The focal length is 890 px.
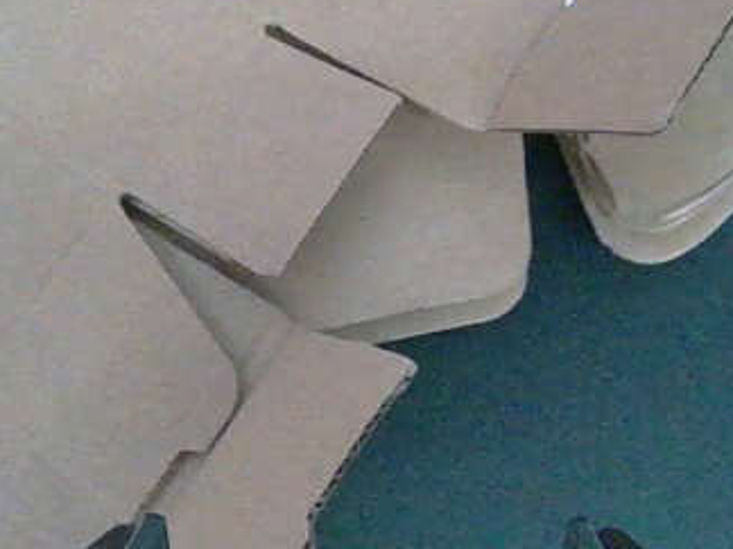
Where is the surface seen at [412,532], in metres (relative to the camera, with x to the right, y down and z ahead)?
(0.010, 0.054, 0.186)

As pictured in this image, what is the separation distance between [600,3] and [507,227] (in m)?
0.048

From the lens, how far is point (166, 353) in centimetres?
17.6

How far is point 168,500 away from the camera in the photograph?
16.6cm

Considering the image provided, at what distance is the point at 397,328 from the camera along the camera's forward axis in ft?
0.615

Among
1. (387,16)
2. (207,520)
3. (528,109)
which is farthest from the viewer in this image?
(387,16)

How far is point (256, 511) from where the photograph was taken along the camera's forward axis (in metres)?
0.139

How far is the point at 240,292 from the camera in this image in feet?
0.600

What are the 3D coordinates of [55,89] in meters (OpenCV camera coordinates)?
(-0.068, -0.041, 0.194)

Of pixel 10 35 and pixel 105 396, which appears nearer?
pixel 105 396

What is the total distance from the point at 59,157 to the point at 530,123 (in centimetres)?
9.9

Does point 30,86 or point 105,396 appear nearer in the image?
point 105,396

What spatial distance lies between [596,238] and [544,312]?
2.1 centimetres

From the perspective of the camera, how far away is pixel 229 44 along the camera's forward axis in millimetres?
194

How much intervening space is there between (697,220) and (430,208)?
0.181 ft

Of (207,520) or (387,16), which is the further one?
(387,16)

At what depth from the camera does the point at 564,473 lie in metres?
0.187

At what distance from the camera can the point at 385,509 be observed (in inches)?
7.38

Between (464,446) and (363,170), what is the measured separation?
0.063m

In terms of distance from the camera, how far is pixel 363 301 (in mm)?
183

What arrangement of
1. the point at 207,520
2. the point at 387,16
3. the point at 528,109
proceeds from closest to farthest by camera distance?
the point at 207,520 → the point at 528,109 → the point at 387,16

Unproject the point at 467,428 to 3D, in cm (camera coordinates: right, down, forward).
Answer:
(2.1, 3.3, 19.0)

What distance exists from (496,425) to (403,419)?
20 millimetres
